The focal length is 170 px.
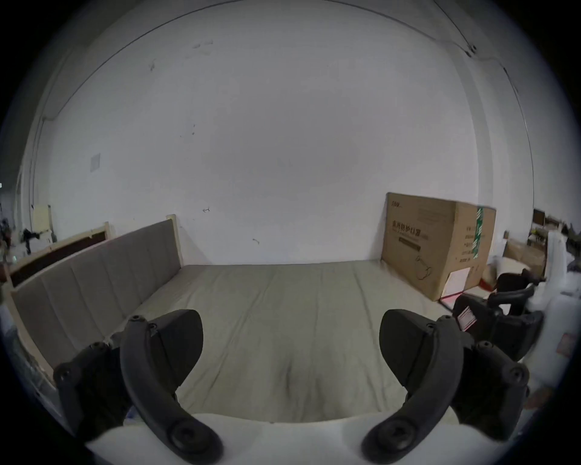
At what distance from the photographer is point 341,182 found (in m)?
1.051

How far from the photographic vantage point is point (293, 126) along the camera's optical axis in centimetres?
94.4

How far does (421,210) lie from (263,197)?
36.84 inches

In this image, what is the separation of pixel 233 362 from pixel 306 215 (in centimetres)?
89.7

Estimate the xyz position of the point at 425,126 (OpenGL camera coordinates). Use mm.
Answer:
(1102, 873, -933)

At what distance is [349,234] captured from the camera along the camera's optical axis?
114.4cm

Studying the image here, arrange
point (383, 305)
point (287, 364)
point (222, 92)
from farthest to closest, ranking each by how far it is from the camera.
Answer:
point (222, 92), point (383, 305), point (287, 364)

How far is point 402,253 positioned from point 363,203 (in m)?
0.420

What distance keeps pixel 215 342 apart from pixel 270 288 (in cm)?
41.8

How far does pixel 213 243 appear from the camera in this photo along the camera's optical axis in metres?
1.109

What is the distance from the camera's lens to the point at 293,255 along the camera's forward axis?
1.156 metres

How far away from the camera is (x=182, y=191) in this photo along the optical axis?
1006 mm

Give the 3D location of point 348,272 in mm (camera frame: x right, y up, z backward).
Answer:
(353, -244, -1005)

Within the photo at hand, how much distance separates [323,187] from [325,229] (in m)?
0.276

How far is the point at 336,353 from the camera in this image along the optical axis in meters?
0.448

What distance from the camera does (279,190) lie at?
3.435ft

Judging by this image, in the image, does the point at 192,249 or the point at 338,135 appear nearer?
the point at 338,135

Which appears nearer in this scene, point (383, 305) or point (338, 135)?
point (383, 305)

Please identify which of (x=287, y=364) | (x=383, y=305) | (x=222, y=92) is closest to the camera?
(x=287, y=364)

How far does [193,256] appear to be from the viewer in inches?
44.22

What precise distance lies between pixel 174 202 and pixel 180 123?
22.42 inches

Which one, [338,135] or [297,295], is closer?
[297,295]

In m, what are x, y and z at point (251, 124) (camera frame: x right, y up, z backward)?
(-0.250, 0.685, -0.925)
